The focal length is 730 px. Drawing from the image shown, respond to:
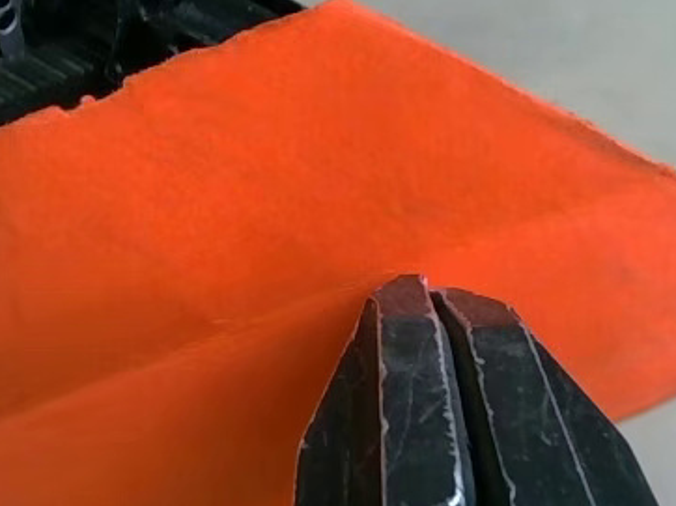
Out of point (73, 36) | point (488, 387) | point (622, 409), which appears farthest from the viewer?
point (73, 36)

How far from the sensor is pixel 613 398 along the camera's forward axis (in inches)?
4.06

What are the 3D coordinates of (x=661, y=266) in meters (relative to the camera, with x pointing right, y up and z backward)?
(0.051, -0.002, -0.112)

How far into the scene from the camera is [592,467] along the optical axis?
0.206 ft

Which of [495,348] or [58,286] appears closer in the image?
[495,348]

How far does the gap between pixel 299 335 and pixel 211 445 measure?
0.062 ft

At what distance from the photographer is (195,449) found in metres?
0.10

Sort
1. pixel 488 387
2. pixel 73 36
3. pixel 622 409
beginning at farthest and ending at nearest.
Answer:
pixel 73 36
pixel 622 409
pixel 488 387

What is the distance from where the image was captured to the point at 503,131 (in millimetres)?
120

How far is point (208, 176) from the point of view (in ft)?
0.37

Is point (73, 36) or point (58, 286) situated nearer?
point (58, 286)

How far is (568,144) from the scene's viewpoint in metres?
0.12

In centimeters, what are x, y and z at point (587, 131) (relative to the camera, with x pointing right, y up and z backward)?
(4.2, 2.1, -12.1)

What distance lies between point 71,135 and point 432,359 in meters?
0.07

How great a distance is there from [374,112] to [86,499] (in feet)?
0.24

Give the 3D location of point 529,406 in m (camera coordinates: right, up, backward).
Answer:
(0.018, -0.014, -0.068)

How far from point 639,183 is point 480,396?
6.7 centimetres

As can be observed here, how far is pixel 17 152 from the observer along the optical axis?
4.30 inches

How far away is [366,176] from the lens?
0.12m

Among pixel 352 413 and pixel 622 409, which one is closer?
pixel 352 413

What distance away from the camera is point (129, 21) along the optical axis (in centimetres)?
12.4

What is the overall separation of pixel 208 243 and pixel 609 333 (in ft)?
0.20

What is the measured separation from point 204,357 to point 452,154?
50 millimetres
